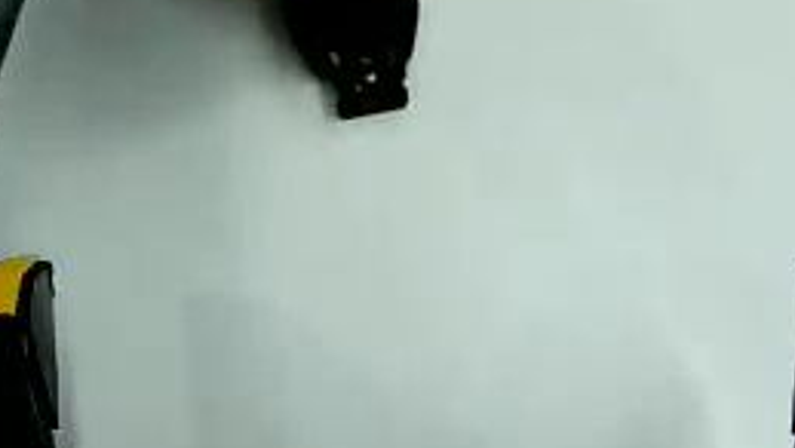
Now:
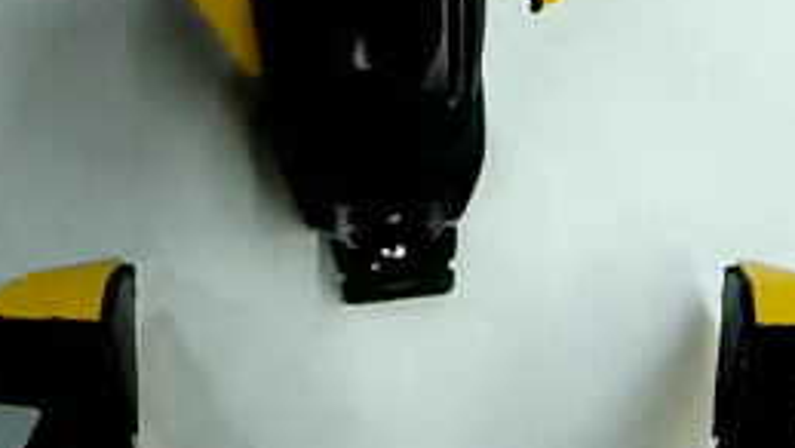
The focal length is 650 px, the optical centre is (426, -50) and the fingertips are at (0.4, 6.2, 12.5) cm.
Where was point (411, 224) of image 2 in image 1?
[377, 63]
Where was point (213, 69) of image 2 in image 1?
out of view
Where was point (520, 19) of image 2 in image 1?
out of view
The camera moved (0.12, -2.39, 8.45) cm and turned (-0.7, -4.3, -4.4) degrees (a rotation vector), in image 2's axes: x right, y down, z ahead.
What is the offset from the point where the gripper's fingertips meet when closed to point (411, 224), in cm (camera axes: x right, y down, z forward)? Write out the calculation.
Match in image 1: (377, 63)
Lens distortion: too large to triangulate
Estimated depth ≈ 12.5 cm
Right of the camera ≈ -0.3 cm
Down from the camera ≈ 5.6 cm
From the fingertips = (right, down, depth) − fingertips = (-0.3, 5.6, 12.5) − (0.4, 6.2, 12.5) = (-0.7, -0.6, 0.0) cm
Between the fingers? yes
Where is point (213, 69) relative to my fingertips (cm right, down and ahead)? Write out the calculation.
Match in image 1: out of view, so can't triangulate
Estimated depth ≈ 18.2 cm
Right of the camera ≈ -6.3 cm
Down from the camera ≈ 3.5 cm
From the fingertips = (right, down, depth) − fingertips = (-6.3, 3.5, 18.2) − (0.4, 6.2, 12.5) = (-6.7, -2.7, 5.7) cm
Between the fingers? no
